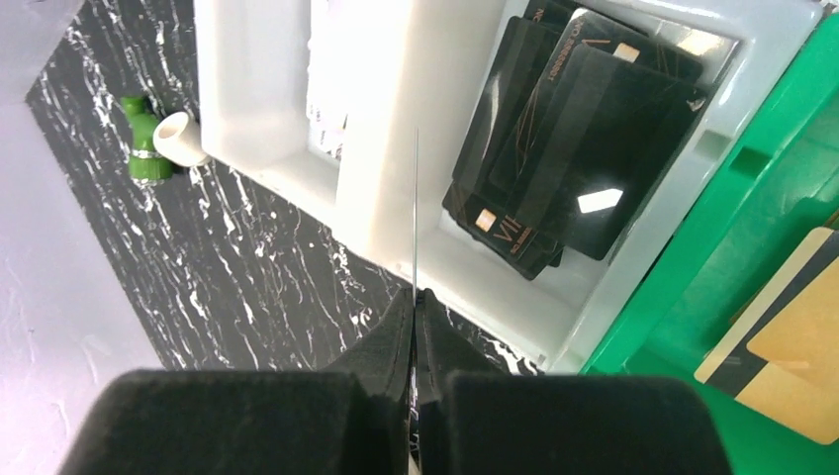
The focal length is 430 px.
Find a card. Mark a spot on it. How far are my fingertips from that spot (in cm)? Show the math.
Where the fingertips would meet: pixel (414, 297), depth: about 14.9 cm
Card: pixel (528, 40), depth: about 18.6 cm
Ahead = object depth - fingertip depth = 18.6 - 14.9 = 3.7 cm
Right of the fingertips: about 4.9 cm
Down from the fingertips: about -10.7 cm
Distance = sqrt(ahead^2 + right^2 + down^2) = sqrt(3.7^2 + 4.9^2 + (-10.7)^2) = 12.3 cm
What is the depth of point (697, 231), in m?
0.122
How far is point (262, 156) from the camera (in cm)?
28.6
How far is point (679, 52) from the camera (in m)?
0.157
